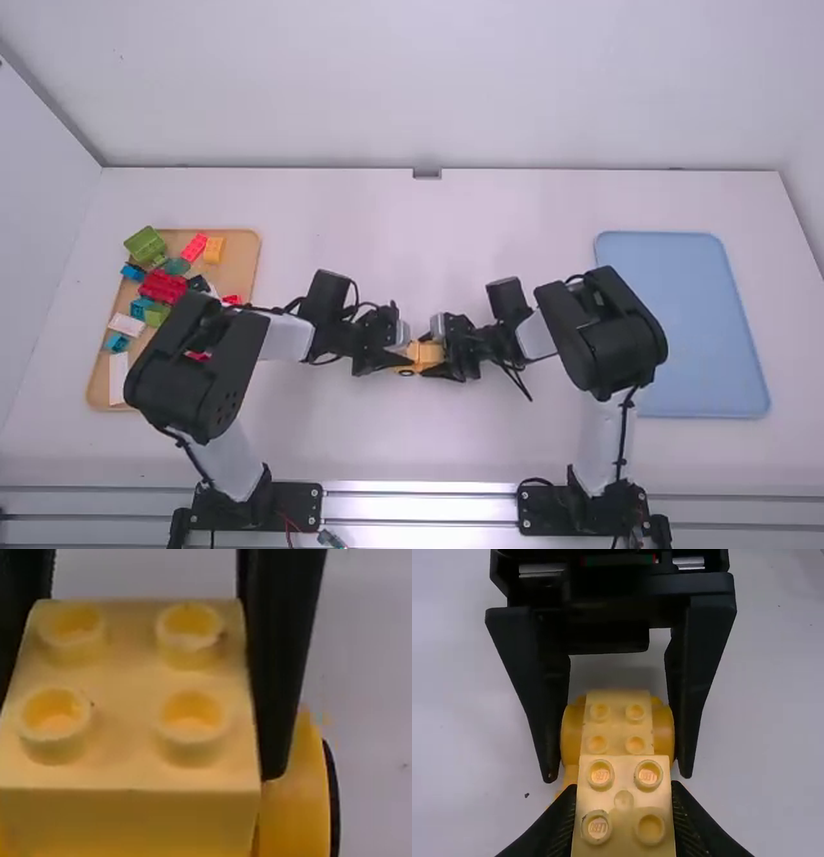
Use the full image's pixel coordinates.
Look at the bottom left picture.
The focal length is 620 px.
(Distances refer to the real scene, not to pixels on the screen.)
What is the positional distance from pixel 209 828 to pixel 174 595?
11.1 cm

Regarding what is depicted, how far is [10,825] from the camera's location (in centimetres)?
7.4

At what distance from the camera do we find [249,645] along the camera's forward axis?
3.28 inches

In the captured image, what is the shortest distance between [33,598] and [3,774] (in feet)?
0.114

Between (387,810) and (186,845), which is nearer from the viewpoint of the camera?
(186,845)

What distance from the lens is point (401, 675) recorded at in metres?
0.155

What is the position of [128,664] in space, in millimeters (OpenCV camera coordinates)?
(-10, -5, 82)

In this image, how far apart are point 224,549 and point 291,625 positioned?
0.118m

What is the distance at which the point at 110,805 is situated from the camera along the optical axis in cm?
7.2

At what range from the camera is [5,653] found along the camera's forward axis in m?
0.078

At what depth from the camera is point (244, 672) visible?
8.3 centimetres

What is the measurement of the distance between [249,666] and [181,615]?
0.039ft

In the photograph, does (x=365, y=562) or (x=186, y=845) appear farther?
(x=365, y=562)

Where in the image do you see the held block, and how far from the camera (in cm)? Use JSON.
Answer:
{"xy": [123, 708], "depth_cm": 7.7}

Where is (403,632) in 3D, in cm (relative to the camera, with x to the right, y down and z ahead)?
(5.1, -1.8, 16.4)

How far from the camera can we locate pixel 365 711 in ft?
0.483

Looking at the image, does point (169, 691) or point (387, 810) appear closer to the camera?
point (169, 691)

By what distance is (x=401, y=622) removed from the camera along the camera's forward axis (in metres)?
0.167
